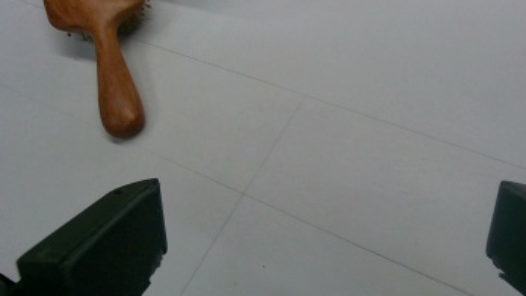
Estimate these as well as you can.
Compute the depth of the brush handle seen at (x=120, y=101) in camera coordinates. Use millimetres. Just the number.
234
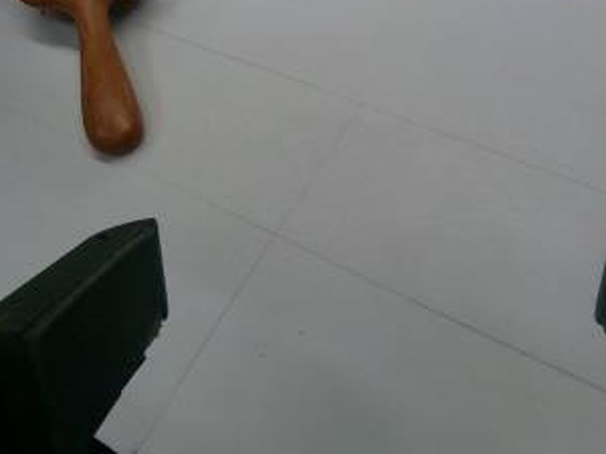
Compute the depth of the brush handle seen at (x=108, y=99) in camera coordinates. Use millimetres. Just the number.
233
